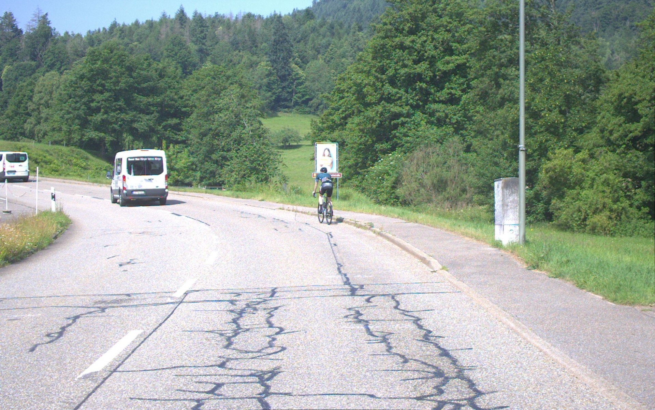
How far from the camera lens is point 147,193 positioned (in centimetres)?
4987

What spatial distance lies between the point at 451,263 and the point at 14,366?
9653 millimetres

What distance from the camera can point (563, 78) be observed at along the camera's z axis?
72.6 metres

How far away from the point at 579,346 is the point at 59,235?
2019cm

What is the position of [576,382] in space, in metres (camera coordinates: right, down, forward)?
(1.80, 1.29, 8.38)

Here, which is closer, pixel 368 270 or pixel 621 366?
pixel 621 366

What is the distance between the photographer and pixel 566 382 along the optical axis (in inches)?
330

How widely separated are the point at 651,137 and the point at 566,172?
17.1 feet

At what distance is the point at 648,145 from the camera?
2695 inches

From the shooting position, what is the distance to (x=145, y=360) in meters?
9.85

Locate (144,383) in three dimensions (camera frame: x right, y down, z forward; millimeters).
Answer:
(-1347, 1344, 8687)

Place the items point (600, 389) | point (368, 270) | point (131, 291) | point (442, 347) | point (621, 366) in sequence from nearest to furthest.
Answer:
1. point (600, 389)
2. point (621, 366)
3. point (442, 347)
4. point (131, 291)
5. point (368, 270)

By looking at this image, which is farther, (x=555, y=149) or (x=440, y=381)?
(x=555, y=149)

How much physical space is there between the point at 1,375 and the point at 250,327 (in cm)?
311

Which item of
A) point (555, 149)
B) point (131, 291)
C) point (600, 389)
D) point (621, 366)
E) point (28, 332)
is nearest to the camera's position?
point (600, 389)

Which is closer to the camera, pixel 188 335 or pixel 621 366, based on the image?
pixel 621 366

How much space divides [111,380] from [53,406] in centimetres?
92

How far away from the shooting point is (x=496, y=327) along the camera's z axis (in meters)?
11.3

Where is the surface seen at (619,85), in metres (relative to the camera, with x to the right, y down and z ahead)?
(17.82, -6.94, 70.75)

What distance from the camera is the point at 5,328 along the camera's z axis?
41.3 feet

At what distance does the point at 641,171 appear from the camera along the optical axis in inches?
2475

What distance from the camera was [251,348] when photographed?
10.4 m

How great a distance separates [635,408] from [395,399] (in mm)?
1551
